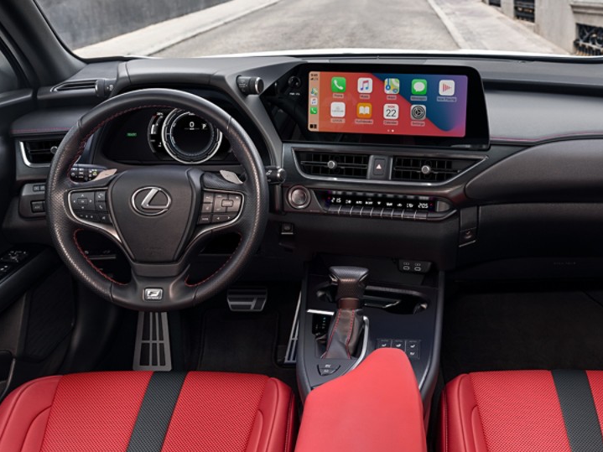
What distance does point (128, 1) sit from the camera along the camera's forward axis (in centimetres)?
1201

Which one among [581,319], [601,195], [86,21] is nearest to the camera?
[601,195]

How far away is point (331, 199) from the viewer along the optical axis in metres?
2.30

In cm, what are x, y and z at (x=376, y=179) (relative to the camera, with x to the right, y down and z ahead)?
(27, -17, 222)

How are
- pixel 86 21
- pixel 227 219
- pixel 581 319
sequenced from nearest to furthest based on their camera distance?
pixel 227 219, pixel 581 319, pixel 86 21

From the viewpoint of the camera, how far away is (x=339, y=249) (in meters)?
2.43

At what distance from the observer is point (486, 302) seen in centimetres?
306

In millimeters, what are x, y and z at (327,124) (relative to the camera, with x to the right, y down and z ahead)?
(98, -371, 2271)

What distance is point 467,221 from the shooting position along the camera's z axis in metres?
2.28

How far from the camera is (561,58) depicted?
253 cm

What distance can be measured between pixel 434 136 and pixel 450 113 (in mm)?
100

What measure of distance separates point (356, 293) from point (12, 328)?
50.2 inches

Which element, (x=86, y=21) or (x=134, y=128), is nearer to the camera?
(x=134, y=128)

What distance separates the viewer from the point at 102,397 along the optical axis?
6.45 ft

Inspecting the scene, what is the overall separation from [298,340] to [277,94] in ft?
3.00

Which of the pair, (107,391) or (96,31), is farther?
(96,31)

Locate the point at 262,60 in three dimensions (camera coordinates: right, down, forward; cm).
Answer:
(-15, -66, 251)

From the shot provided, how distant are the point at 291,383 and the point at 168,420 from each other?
0.94m

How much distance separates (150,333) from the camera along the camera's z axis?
2940 millimetres

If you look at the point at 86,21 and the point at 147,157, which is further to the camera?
the point at 86,21

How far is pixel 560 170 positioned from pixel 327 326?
102cm

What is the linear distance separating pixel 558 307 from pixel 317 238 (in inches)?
54.1

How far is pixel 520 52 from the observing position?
2.59 meters
